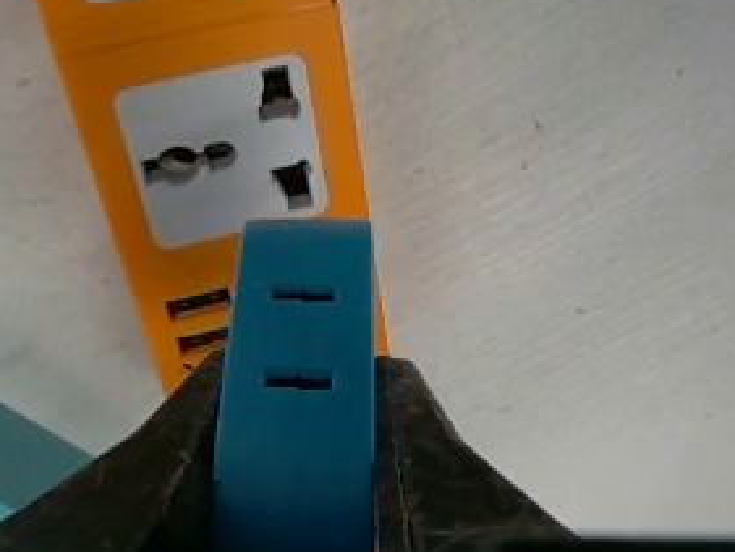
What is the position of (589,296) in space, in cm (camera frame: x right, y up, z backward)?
(5.8, -0.5, -26.9)

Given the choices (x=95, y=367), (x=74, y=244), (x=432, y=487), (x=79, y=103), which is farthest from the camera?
(x=95, y=367)

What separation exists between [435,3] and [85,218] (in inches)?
3.45

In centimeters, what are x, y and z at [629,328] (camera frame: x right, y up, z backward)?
(7.1, -1.4, -27.9)

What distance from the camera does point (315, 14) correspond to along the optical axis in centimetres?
17.4

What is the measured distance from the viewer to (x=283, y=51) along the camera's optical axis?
0.580 ft

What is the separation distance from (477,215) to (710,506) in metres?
0.15

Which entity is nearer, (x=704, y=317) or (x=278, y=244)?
(x=278, y=244)

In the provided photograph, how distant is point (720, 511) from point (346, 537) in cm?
28.6

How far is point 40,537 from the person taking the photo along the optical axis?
8.2 centimetres

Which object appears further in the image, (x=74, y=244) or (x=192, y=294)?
(x=74, y=244)

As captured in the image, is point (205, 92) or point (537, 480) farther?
point (537, 480)

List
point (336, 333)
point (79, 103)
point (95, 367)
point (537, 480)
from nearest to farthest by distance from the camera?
point (336, 333) < point (79, 103) < point (95, 367) < point (537, 480)

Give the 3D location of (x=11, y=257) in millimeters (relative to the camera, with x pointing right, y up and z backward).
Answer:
(-78, 4, -224)

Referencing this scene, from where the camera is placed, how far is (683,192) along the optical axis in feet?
0.84

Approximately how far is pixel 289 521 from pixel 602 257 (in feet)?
0.59

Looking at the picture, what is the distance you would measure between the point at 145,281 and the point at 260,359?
0.09m

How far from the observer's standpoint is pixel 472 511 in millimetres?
88

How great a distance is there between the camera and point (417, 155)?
0.762 ft

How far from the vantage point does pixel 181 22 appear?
17.1 cm

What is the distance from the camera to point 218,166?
7.39 inches

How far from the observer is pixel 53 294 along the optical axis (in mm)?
231

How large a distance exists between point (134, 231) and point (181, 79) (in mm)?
31
